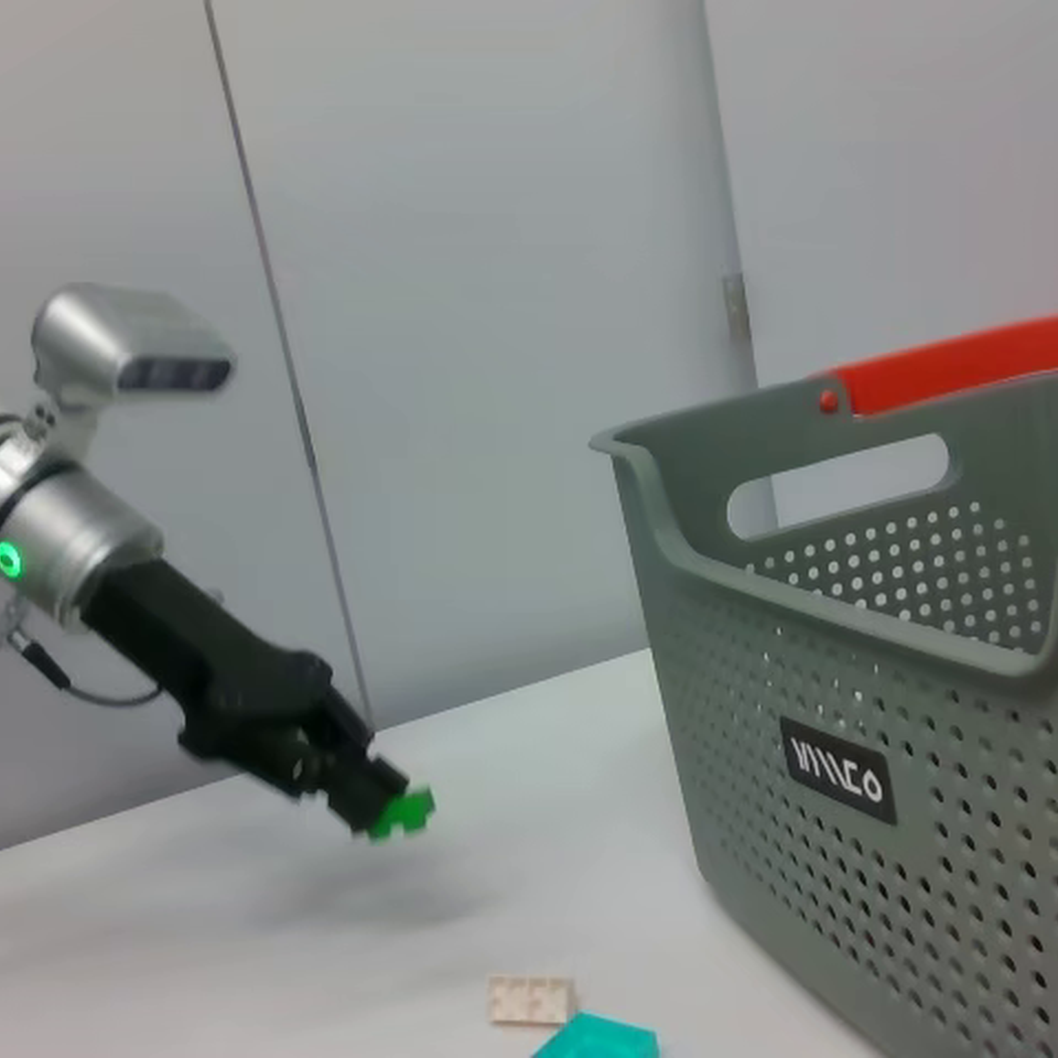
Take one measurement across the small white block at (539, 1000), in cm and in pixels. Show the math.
Physical size ≈ 3.4 cm
Opposite edges: (488, 1000), (574, 1000)
Size in pixels = 574 - 488 = 86 px
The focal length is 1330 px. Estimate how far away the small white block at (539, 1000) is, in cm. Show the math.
Distance from the camera = focal length · physical size / size in pixels = 1330 · 3.4 / 86 = 52.6 cm
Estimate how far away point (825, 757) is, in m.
0.416
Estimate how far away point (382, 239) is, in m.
0.837
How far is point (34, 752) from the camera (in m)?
0.829
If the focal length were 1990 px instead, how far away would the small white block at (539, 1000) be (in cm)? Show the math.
Distance from the camera = focal length · physical size / size in pixels = 1990 · 3.4 / 86 = 78.7 cm
